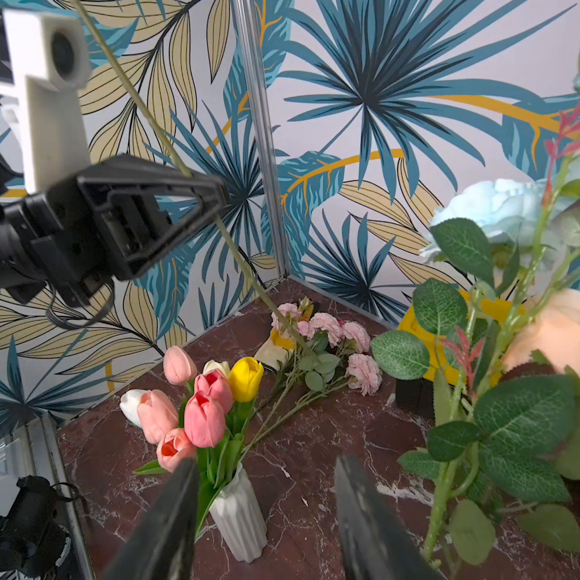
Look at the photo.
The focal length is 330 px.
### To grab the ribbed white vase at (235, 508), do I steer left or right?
left

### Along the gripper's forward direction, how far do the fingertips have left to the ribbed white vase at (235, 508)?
7.0 inches

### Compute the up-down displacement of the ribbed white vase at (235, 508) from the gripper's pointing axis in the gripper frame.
12.4 inches down

